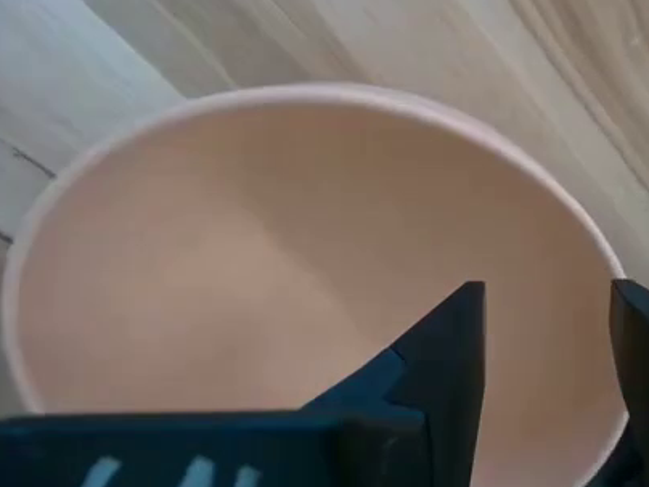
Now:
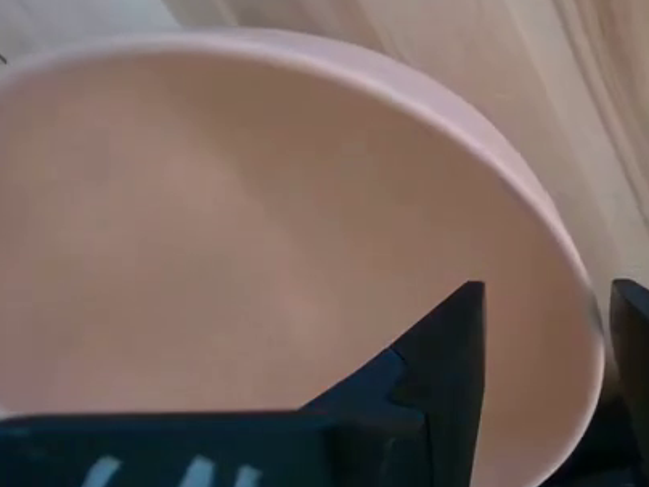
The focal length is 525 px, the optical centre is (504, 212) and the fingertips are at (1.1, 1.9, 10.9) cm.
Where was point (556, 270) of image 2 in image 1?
[588, 259]
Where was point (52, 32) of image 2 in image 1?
[88, 137]
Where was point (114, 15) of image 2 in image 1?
[133, 105]
